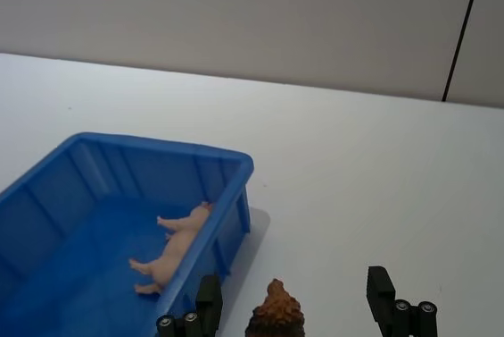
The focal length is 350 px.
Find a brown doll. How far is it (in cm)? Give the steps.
Pixel: (274, 324)
Edge pixels: (250, 320), (304, 320)
Size in the image = 304 - 250 = 54 px
Physical size ≈ 3.0 cm
Distance from the camera = focal length · physical size / size in the image = 350 · 3.0 / 54 = 19.4 cm
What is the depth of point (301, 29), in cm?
46.5
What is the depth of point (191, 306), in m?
0.221
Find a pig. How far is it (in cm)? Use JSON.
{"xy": [178, 243], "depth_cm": 27.6}
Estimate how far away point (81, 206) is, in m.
0.330
